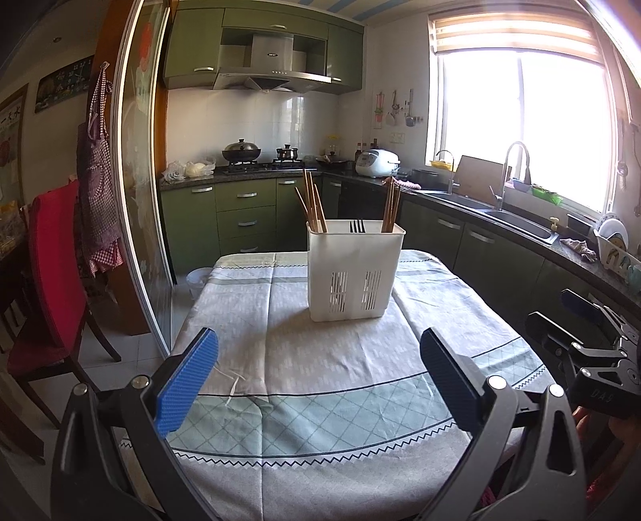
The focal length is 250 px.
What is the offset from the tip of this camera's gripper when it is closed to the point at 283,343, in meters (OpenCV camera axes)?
(-0.053, 0.089, 0.231)

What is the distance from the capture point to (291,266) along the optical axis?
0.591 m

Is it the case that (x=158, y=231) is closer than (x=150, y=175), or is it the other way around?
(x=150, y=175)

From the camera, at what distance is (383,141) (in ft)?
6.502

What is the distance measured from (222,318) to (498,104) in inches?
76.34

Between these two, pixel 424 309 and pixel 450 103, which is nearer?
pixel 424 309

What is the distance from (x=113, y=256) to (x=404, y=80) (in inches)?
95.44

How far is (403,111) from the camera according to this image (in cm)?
170.5

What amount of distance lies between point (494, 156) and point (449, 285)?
4.508 ft

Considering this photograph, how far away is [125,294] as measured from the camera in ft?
3.558

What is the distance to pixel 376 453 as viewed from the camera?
0.204 metres

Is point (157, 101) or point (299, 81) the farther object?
point (299, 81)

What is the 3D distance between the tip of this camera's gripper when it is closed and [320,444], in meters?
0.183

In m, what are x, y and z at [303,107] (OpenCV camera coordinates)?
(-0.151, -1.576, 2.151)

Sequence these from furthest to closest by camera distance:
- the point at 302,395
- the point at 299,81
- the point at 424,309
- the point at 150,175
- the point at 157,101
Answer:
the point at 299,81, the point at 157,101, the point at 150,175, the point at 424,309, the point at 302,395

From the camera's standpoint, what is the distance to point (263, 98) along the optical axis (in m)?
1.932

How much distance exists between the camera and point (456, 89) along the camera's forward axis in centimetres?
131.3

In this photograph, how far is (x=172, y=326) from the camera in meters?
1.318

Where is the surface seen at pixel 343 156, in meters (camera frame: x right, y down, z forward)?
(0.243, -1.036, 2.256)

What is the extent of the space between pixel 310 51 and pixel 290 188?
60.15 inches

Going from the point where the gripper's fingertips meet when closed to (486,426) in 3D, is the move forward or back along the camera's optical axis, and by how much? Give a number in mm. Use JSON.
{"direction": "back", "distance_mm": 86}

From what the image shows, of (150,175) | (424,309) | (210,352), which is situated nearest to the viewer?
(210,352)

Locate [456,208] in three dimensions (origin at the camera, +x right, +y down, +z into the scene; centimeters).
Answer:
(63.2, -24.7, 98.4)

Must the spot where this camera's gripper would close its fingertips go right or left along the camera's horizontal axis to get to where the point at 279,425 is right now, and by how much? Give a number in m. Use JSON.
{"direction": "left", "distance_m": 0.043}

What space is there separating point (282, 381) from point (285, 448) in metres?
0.098

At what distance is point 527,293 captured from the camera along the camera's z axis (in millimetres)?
708

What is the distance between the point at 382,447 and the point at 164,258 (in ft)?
5.832
